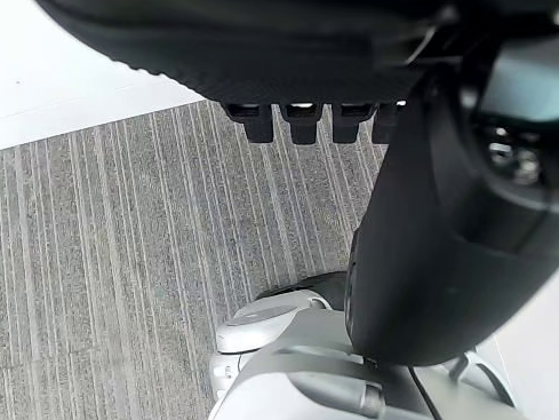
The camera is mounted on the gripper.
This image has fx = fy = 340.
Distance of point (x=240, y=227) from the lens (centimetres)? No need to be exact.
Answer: Roughly 64 cm
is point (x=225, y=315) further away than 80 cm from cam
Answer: No
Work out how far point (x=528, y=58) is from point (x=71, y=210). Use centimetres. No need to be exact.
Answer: Roughly 76 cm
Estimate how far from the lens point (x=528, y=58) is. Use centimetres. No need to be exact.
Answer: Roughly 4 cm
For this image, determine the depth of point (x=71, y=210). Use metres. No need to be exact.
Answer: Roughly 0.68 m
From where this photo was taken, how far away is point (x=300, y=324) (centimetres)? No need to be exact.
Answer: Roughly 16 cm
